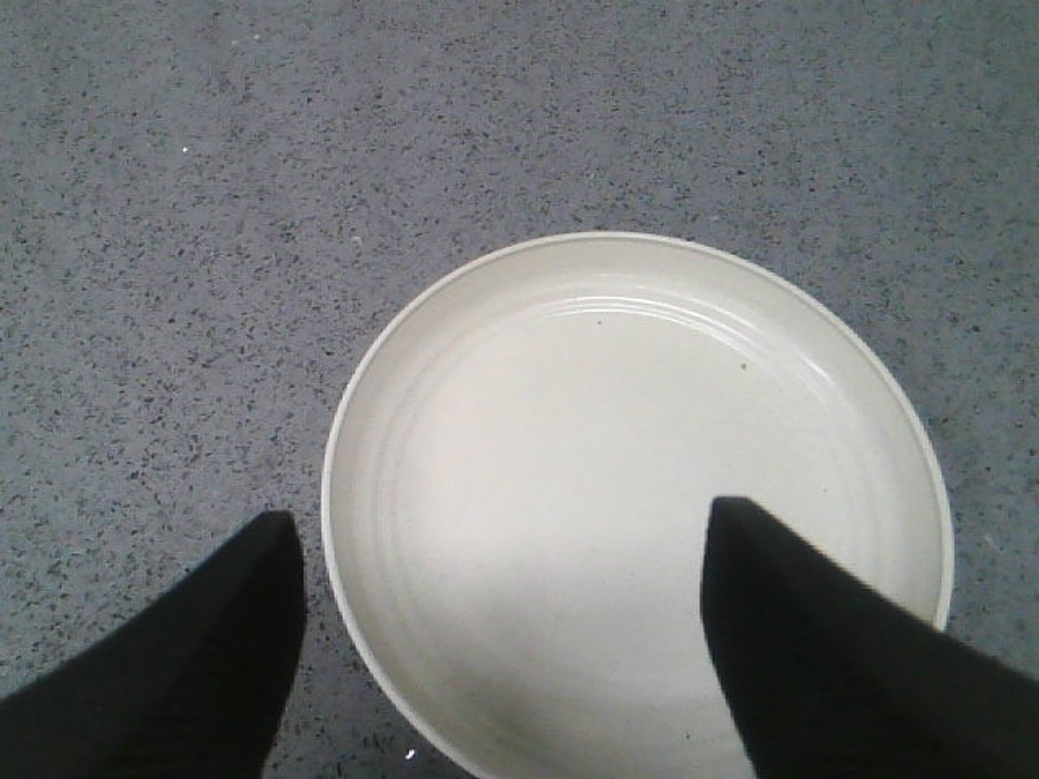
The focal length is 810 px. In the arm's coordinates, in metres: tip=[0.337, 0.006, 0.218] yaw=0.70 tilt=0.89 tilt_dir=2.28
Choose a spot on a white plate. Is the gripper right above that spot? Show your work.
White plate: at (543, 426)
Spot straight below the gripper: (493, 685)
Gap right in the image: about 0.017 m
Gap up in the image: about 0.089 m
Image right, in the arm's axes = (cos(yaw), sin(yaw)) = (cos(0.70), sin(0.70)) = (0.765, 0.644)
Image up, in the arm's axes = (-sin(yaw), cos(yaw)) = (-0.644, 0.765)
Move = gap right * image right + gap up * image up = 0.017 * (0.765, 0.644) + 0.089 * (-0.644, 0.765) = (-0.044, 0.079) m
Target = tip + move = (0.337, 0.006) + (-0.044, 0.079) = (0.293, 0.085) m
Length of the move = sqrt((-0.044)^2 + 0.079^2) = 0.090 m
Lined up (within 0.02 m)? 0.090 >= 0.02, so no
